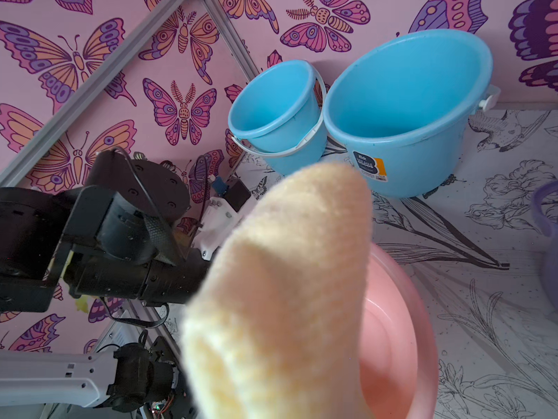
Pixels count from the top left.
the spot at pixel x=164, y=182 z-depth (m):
0.19
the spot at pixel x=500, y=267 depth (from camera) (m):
0.34
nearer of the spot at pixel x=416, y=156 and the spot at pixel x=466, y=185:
spot at pixel x=416, y=156
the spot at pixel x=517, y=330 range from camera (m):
0.31
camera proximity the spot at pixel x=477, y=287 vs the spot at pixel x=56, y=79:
spot at pixel x=477, y=287
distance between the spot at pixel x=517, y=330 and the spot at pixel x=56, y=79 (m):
0.89
